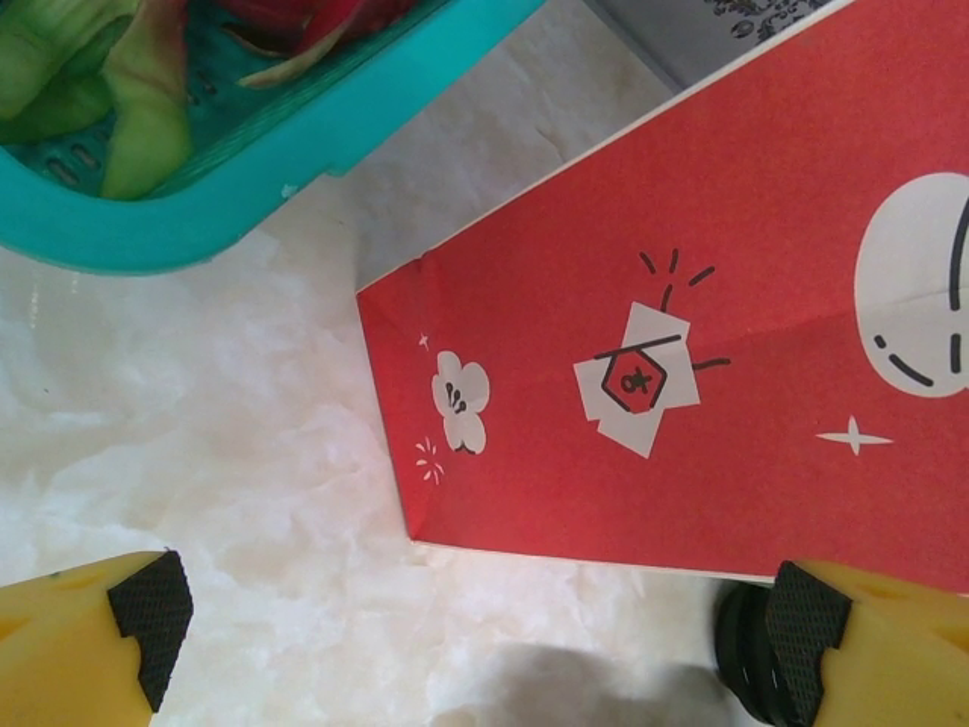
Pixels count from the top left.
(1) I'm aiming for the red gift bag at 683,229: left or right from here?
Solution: right
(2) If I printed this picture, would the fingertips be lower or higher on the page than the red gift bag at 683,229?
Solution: lower
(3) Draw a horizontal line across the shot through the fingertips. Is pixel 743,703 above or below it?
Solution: below
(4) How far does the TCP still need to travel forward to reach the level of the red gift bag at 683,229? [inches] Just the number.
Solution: 2.7
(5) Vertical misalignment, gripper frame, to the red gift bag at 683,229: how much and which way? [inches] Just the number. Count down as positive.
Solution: -1.6
